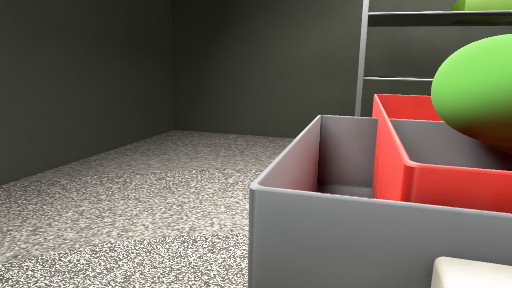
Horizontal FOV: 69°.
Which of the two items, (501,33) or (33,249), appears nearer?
(33,249)

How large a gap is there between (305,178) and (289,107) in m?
4.778

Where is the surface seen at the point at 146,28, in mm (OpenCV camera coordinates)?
(-1433, -1512, 4853)

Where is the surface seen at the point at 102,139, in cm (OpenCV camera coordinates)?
(-173.1, -5.1, 418.1)

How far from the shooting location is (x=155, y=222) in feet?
7.800

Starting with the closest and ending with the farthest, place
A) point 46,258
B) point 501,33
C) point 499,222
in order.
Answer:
point 499,222, point 46,258, point 501,33

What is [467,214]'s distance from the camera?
214 millimetres

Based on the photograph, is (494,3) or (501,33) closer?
(494,3)

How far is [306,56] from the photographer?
16.506 feet

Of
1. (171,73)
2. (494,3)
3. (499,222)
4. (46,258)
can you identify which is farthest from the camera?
(171,73)

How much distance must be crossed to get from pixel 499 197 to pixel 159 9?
545.2 cm

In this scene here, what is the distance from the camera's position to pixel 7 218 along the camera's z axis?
2391mm

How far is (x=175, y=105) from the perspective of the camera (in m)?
5.708

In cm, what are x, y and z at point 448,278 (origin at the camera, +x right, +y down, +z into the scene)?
(10.4, 7.2, 20.0)

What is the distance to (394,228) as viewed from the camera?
227 millimetres

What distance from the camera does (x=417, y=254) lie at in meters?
0.226

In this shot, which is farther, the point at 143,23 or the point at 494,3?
the point at 143,23

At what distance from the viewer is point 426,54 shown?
15.182 feet

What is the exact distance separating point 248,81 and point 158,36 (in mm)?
1392

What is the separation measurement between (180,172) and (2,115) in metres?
1.510

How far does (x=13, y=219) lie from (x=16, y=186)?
75.5cm

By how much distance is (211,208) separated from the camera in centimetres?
263.1

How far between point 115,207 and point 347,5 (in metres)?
3.784
